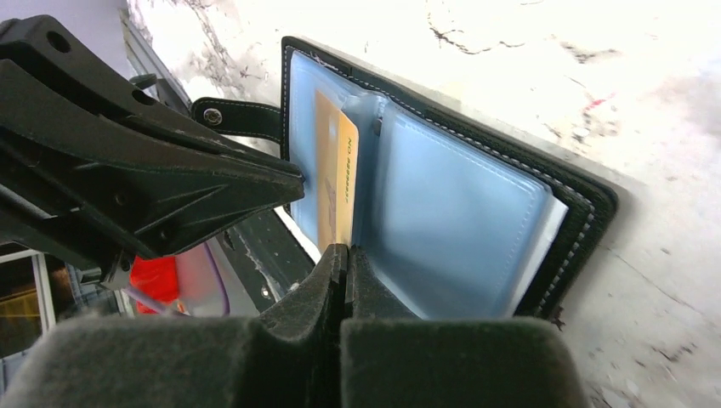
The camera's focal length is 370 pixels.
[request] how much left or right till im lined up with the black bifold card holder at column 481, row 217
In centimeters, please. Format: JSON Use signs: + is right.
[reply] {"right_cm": 3.9}
